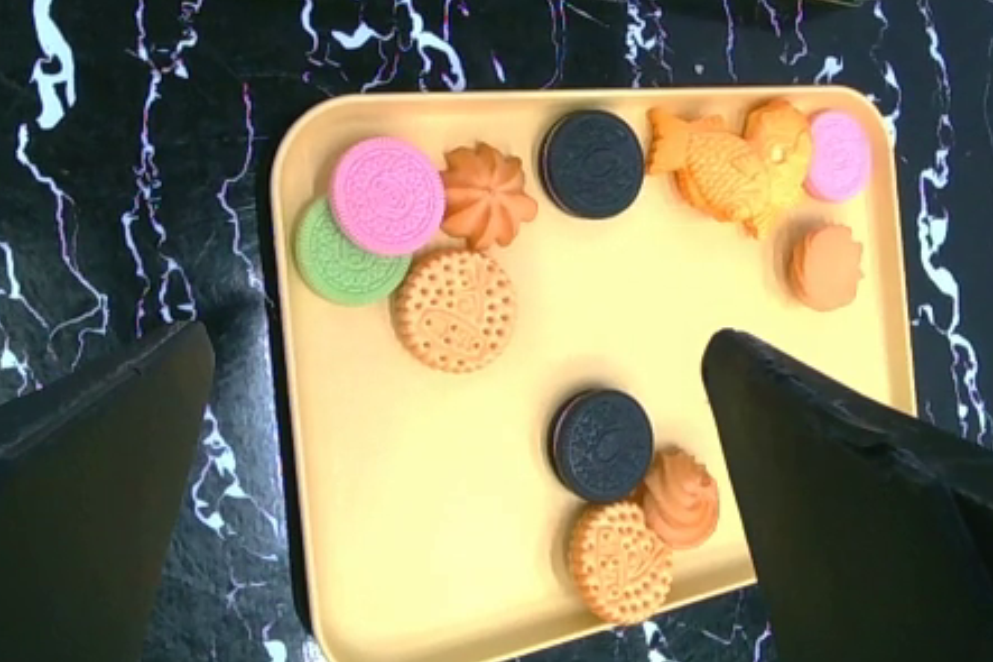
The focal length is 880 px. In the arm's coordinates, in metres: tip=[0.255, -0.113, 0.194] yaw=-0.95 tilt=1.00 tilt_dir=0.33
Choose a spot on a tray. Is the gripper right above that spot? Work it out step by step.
Tray: pixel (438, 517)
Where the gripper would land: (257, 320)
Offset right in the picture ≈ 0.071 m
Offset up in the picture ≈ -0.076 m
Picture right, in the arm's axes = (cos(yaw), sin(yaw)) = (cos(-0.95), sin(-0.95)) = (0.582, -0.813)
Picture up, in the arm's axes = (-sin(yaw), cos(yaw)) = (0.813, 0.582)
Move = offset right · picture right + offset up · picture up = 0.071 · (0.582, -0.813) + (-0.076) · (0.813, 0.582) = (-0.020, -0.102) m
Goal = tip + move = (0.255, -0.113) + (-0.020, -0.102) = (0.235, -0.215) m
Distance to move = √((-0.020)² + (-0.102)²) = 0.104 m
Lined up (within 0.02 m)? 0.104 ≥ 0.02, so no
